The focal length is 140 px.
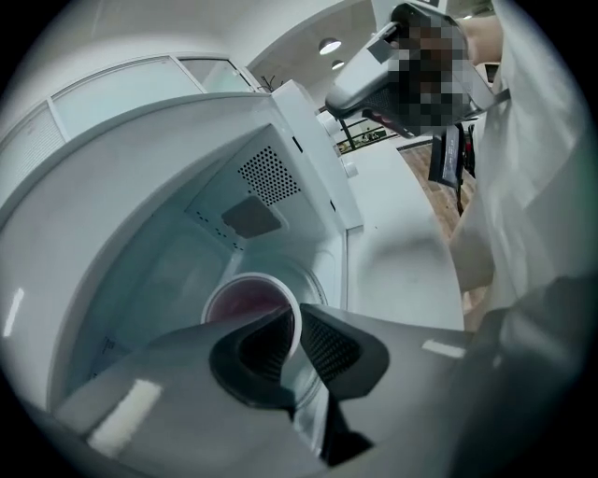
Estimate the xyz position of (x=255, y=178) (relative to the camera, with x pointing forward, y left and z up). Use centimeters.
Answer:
(17.2, 5.2, 7.5)

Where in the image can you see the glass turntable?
(304,283)

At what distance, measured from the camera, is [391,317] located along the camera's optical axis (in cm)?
14.4

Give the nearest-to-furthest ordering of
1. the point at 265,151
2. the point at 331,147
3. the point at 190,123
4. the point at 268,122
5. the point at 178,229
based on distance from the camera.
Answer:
1. the point at 190,123
2. the point at 268,122
3. the point at 265,151
4. the point at 331,147
5. the point at 178,229

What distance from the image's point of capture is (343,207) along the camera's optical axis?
224 mm

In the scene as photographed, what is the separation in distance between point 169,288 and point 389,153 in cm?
67.7

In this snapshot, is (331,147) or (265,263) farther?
(265,263)

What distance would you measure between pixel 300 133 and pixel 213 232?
267 mm

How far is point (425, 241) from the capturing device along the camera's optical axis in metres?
0.172

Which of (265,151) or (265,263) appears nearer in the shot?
(265,151)

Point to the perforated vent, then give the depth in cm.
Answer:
(269,173), 16.1 cm

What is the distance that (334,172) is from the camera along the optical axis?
0.184 meters

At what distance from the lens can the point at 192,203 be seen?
23.1cm

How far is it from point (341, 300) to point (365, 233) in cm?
14.2

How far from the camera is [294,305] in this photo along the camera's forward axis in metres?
0.103

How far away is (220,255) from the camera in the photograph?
317 mm

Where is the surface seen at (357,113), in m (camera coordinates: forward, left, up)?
(0.108, -0.062, 0.124)

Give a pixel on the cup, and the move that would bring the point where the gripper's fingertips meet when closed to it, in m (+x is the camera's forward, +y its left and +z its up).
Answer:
(245,302), offset (0.009, 0.054, -0.007)

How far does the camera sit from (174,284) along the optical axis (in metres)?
0.221

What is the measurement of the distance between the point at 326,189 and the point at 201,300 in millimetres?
332

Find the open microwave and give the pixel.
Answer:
[141, 188]
